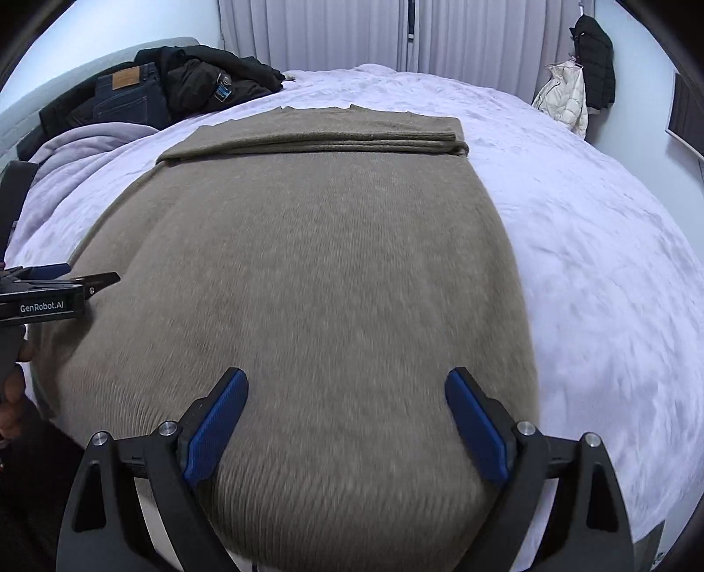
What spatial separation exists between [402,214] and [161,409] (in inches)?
6.85

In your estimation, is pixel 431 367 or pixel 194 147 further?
pixel 194 147

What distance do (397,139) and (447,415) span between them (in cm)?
27.7

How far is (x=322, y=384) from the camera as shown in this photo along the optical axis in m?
0.097

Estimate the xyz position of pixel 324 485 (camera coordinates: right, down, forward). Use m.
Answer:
(-0.007, 0.060, 0.073)

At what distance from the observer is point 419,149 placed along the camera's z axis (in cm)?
25.4

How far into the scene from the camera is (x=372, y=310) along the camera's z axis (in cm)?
11.8

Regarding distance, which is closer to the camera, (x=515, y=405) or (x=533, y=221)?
(x=515, y=405)

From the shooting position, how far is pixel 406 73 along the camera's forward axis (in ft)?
3.284

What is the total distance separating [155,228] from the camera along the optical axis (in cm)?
18.2

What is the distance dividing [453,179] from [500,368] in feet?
0.574

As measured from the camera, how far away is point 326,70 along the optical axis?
4.489 ft

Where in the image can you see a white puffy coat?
[562,101]

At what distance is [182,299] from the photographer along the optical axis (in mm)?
125

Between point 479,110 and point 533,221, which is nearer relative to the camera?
point 533,221

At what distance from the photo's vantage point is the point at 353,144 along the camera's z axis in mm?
258

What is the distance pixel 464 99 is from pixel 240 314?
31.57 inches

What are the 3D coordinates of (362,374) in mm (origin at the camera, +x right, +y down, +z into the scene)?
(7, 28, 99)
